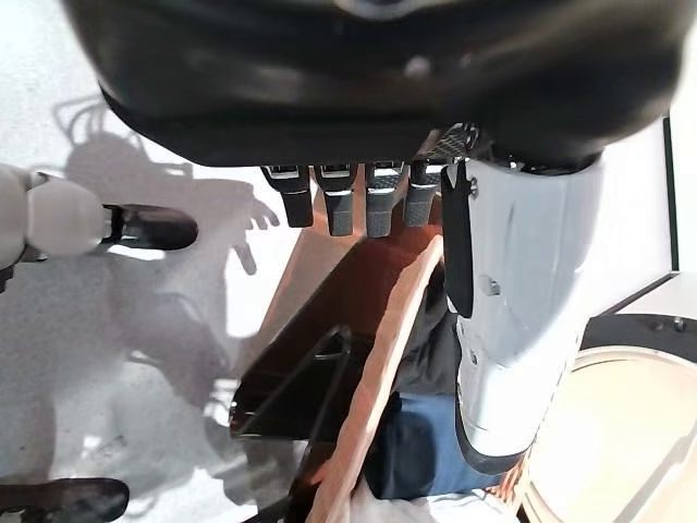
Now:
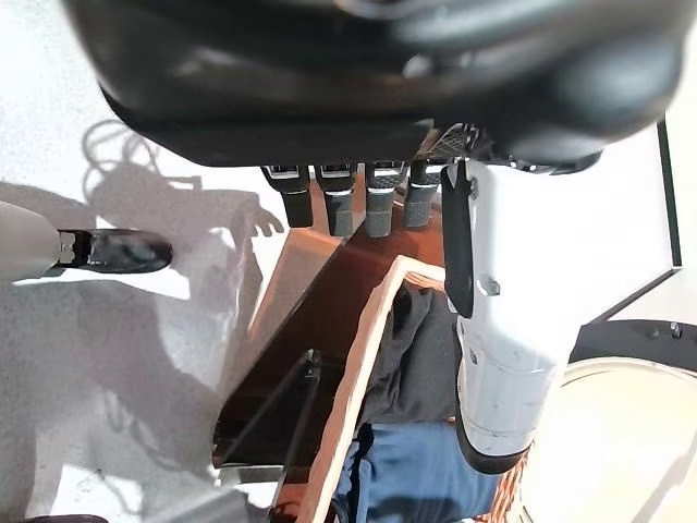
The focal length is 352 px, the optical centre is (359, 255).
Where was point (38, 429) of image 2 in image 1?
[64, 395]
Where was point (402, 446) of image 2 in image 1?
[426, 415]
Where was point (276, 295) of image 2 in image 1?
[293, 280]
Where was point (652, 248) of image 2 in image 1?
[652, 251]
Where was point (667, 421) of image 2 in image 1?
[667, 408]
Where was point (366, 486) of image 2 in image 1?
[393, 449]
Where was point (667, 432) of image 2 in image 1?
[666, 418]
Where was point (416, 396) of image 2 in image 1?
[443, 367]
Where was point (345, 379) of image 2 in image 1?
[376, 351]
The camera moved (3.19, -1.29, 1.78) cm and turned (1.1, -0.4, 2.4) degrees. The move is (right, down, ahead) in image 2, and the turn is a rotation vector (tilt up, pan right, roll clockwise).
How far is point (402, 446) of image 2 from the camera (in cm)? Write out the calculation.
In image 1: (426, 415)
Lens distortion: small
Corrected for the turn = (426, 415) rotated by (-1.1, 0.4, -2.4) degrees = (436, 420)
Shift in x = 436 - 402 = 34 px
Pixels from centre = 436 - 359 = 77 px
Depth = (focal length * move right - pixels from centre * move ahead) / shift = (352 * 3.19 - 77 * 1.78) / 34 = (1122.88 - 137.06) / 34 = 985.82 / 34 = 29.0 cm
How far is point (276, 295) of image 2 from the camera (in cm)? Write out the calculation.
In image 1: (293, 280)
Lens distortion: small
Corrected for the turn = (293, 280) rotated by (-1.1, 0.4, -2.4) degrees = (297, 289)
Shift in x = 297 - 276 = 21 px
Pixels from centre = 297 - 359 = -62 px
Depth = (focal length * move right - pixels from centre * move ahead) / shift = (352 * 3.19 - (-62) * 1.78) / 21 = (1122.88 - (-110.36)) / 21 = 1233.24 / 21 = 58.7 cm
